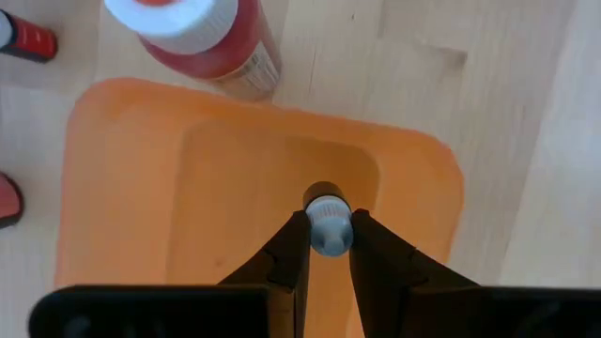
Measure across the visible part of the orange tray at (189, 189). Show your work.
Real size ≈ 21.8 cm
Opposite edges: (62, 183), (462, 175)
Size in pixels = √((462 - 62)² + (183 - 175)²) = 400 px
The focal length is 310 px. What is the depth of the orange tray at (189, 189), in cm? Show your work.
Depth = focal length × real size / size in pixels = 310 × 21.8 / 400 = 16.9 cm
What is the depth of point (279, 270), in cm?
6.3
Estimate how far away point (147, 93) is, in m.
0.158
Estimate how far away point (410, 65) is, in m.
0.154
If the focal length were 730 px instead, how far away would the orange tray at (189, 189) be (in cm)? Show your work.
Depth = focal length × real size / size in pixels = 730 × 21.8 / 400 = 39.8 cm
